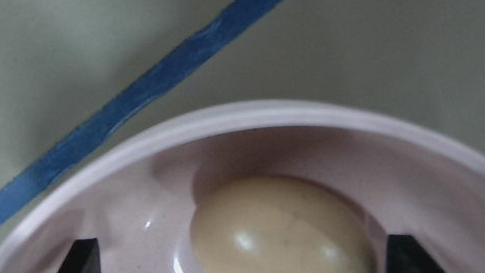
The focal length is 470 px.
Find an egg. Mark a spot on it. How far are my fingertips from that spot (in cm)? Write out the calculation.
Where the fingertips would meet: pixel (239, 250), depth ~ 16.0 cm
Egg: pixel (278, 242), depth ~ 14.3 cm
Ahead = object depth - fingertip depth = 14.3 - 16.0 = -1.7 cm
Right of the fingertips ~ 1.0 cm
Down from the fingertips ~ -0.9 cm
Distance = sqrt(ahead**2 + right**2 + down**2) = sqrt((-1.7)**2 + 1.0**2 + (-0.9)**2) = 2.2 cm
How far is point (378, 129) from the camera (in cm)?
16.0
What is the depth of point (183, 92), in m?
0.162
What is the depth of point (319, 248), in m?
0.141
